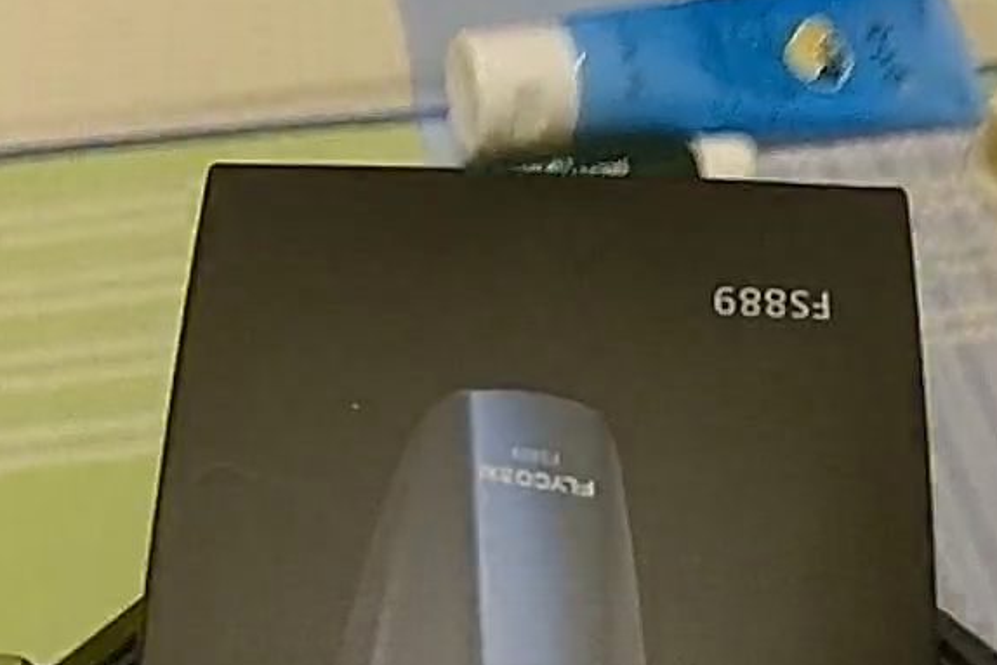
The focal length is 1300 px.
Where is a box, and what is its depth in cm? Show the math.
Location: (544, 521)
Edge pixels: (151, 554), (931, 573)
Span in pixels = √((931 − 151)² + (573 − 554)²) = 780 px
True span ≈ 7.5 cm
Depth = focal length × true span / span in pixels = 1300 × 7.5 / 780 = 12.5 cm
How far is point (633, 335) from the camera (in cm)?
12.8
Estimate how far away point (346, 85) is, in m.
0.295
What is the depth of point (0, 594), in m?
0.221
